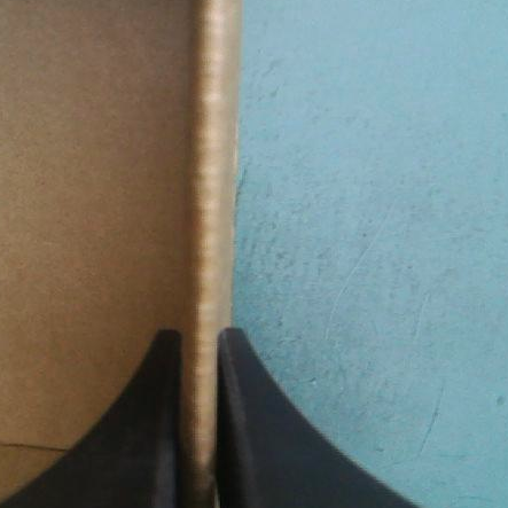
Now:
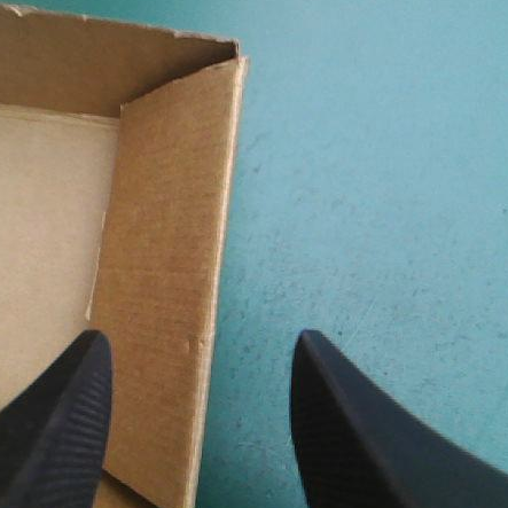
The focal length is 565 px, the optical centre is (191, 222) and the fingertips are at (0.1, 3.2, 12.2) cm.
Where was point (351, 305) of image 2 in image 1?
[372, 209]
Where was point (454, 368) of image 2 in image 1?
[472, 258]
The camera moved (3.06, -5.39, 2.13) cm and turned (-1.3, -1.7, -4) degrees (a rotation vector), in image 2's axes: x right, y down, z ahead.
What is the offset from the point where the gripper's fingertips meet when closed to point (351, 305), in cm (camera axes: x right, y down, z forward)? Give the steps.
Match in image 1: (372, 209)
Lens distortion: small
Corrected for the turn = (372, 209) rotated by (1.3, 1.7, 4) degrees = (392, 209)
Shift in y = 209 - 305 = -96 px
Pixels from centre = 209 - 222 = -13 px
Depth = (focal length · move down - pixels from centre · move ahead) / shift = (565 · (-5.39) - (-13) · 2.13) / (-96) = (-3045.35 - (-27.69)) / (-96) = -3017.66 / (-96) = 31.4 cm
Right of the camera = (x - centre x) · depth / focal length = (351 - 191) · 31.4 / 565 = 8.9 cm
Down from the camera = (y - centre y) · depth / focal length = (305 - 222) · 31.4 / 565 = 4.6 cm
From the fingertips = (right, down, depth) - fingertips = (8.9, 4.6, 31.4) - (0.1, 3.2, 12.2) = (8.8, 1.4, 19.2) cm
Would closing now pinch that exact spot? no
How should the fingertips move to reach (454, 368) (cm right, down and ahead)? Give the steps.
Match in image 1: (472, 258)
Lens distortion: small
Corrected for the turn = (472, 258) rotated by (1.3, 1.7, 4) degrees = (490, 266)
Shift in y = 266 - 368 = -102 px
Pixels from centre = 266 - 222 = 44 px
Depth = (focal length · move down - pixels from centre · move ahead) / shift = (565 · (-5.39) - 44 · 2.13) / (-102) = (-3045.35 - 93.72) / (-102) = -3139.07 / (-102) = 30.8 cm
Right of the camera = (x - centre x) · depth / focal length = (454 - 191) · 30.8 / 565 = 14.3 cm
Down from the camera = (y - centre y) · depth / focal length = (368 - 222) · 30.8 / 565 = 8.0 cm
From the fingertips = (right, down, depth) - fingertips = (14.3, 8.0, 30.8) - (0.1, 3.2, 12.2) = (14.2, 4.8, 18.6) cm
Would closing now pinch that exact spot? no
